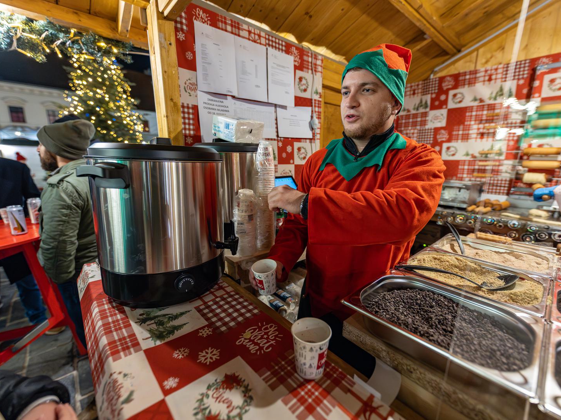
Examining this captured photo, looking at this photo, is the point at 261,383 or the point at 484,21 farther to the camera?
the point at 484,21

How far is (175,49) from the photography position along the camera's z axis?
55.0 inches

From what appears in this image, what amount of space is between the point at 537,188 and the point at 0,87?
557 cm

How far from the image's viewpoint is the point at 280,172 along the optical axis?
2092 millimetres

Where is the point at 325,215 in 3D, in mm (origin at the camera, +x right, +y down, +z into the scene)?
(138, 16, 701)

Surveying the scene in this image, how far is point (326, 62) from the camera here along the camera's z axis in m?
2.25

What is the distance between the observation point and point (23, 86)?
302 centimetres

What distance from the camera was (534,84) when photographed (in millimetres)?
1928

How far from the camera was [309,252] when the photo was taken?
1.03 metres

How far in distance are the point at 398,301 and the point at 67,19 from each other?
243 cm

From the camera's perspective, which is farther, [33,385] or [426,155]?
[426,155]

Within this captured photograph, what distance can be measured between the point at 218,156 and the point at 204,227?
0.23 meters

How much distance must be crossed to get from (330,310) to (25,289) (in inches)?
108

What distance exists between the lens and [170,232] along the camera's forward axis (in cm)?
68

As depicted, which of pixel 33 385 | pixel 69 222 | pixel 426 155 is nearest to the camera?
pixel 33 385

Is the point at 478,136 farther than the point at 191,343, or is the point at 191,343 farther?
the point at 478,136

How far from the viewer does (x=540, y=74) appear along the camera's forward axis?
1860mm

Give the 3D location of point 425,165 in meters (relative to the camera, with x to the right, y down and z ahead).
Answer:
(0.49, -0.15, 0.76)

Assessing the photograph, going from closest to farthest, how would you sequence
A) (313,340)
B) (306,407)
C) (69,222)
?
(306,407) → (313,340) → (69,222)

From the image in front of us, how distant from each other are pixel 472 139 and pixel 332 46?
1.98 meters

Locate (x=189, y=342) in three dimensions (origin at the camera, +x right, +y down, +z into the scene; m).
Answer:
(-0.22, 0.34, 0.61)

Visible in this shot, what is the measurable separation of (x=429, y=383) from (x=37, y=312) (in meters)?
3.04

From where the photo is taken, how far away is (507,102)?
6.49ft
